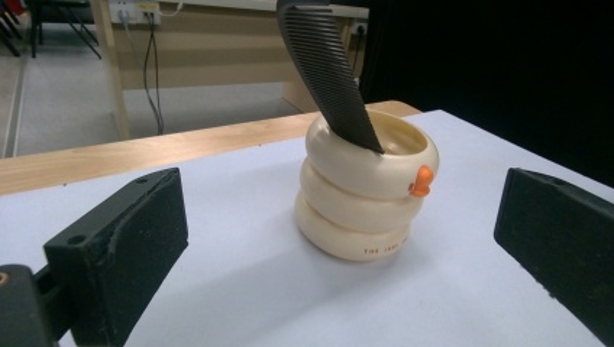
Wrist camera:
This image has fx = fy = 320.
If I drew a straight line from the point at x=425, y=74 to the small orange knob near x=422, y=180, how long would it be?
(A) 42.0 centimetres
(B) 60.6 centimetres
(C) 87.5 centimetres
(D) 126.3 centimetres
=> (D)
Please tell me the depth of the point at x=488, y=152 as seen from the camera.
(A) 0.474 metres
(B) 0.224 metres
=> (A)
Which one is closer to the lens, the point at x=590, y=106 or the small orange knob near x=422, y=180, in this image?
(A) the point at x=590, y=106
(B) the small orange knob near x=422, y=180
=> (B)
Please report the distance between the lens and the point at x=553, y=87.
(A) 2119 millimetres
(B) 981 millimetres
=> (B)
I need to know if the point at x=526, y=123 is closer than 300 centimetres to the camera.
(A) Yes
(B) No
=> (A)
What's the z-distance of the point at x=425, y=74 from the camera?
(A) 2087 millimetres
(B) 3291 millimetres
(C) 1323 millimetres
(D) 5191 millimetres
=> (C)
